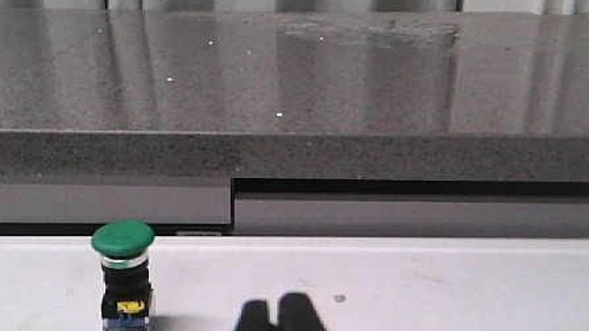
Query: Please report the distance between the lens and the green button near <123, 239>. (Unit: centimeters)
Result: around 40.1 cm
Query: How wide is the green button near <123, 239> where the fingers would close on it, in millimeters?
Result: around 37 mm
